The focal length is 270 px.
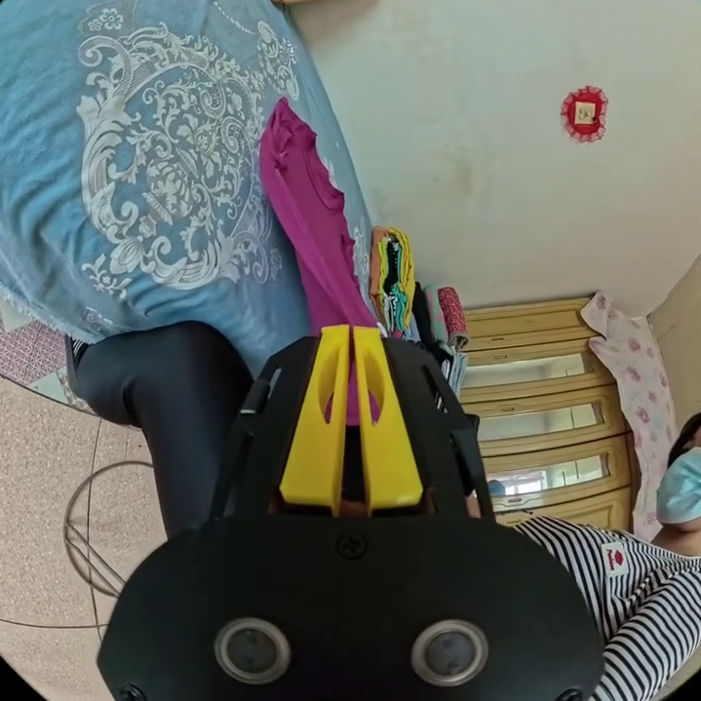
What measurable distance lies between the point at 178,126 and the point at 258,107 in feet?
0.90

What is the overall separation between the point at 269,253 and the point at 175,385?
273mm

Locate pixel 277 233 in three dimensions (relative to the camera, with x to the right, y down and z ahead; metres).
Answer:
(-0.136, -0.216, 0.469)

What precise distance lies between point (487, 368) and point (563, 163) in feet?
4.99

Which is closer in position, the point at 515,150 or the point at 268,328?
the point at 268,328

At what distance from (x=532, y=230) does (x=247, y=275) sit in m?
1.74

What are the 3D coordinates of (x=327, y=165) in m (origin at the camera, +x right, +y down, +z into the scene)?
(-0.079, -0.613, 0.782)

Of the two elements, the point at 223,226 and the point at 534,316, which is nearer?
the point at 223,226

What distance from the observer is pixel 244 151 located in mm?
376

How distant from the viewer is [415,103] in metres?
0.82

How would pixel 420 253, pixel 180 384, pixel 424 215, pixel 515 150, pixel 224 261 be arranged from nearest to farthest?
pixel 180 384 < pixel 224 261 < pixel 515 150 < pixel 424 215 < pixel 420 253

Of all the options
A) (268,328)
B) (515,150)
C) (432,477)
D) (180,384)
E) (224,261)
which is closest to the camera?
(432,477)

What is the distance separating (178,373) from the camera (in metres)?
0.28

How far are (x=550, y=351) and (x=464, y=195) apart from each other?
1.41 meters

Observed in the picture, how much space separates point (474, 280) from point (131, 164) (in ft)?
6.82

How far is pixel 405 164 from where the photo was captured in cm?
110.2

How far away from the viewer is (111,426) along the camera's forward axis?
0.60m

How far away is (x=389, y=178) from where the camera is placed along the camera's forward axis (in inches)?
46.65

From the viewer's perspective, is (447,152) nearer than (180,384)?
No

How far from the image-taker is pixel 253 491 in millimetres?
62

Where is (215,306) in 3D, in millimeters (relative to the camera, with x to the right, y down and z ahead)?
(-169, -54, 317)

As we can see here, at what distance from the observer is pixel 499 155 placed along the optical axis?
3.225 ft

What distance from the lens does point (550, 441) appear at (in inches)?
64.68
